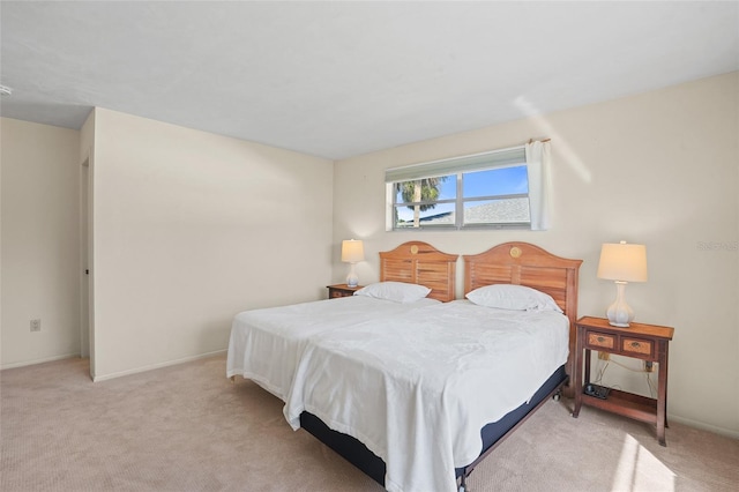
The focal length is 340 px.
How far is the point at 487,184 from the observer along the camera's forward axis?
3668mm

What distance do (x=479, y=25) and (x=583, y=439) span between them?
8.66ft

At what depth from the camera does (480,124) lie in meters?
3.45

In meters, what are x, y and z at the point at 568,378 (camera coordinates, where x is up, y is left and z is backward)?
(-1.13, -1.71, -2.93)

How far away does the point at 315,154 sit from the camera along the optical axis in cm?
477

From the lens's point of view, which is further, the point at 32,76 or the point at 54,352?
the point at 54,352

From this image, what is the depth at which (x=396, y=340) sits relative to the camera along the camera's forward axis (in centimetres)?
209

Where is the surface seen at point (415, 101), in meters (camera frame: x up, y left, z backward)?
(1.23, -0.39, -2.90)

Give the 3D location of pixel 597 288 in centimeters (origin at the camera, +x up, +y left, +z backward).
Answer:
(-36, -193, -288)

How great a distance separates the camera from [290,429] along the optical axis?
2.35 meters

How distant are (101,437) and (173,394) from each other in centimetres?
65

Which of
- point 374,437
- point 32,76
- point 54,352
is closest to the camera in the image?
point 374,437

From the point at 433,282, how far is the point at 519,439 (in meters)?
1.88

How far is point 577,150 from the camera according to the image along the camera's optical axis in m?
2.99

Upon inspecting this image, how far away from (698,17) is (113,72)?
3.59 m

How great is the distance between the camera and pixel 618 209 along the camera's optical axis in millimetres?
2795

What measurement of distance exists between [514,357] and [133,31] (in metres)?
2.87

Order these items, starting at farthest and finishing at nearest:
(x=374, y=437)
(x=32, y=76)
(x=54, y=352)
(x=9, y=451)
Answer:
(x=54, y=352)
(x=32, y=76)
(x=9, y=451)
(x=374, y=437)

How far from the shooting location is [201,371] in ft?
11.1

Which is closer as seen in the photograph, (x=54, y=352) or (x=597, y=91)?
(x=597, y=91)

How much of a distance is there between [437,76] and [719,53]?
1.72 metres

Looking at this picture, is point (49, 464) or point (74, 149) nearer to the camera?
point (49, 464)

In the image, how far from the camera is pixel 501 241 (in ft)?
11.3
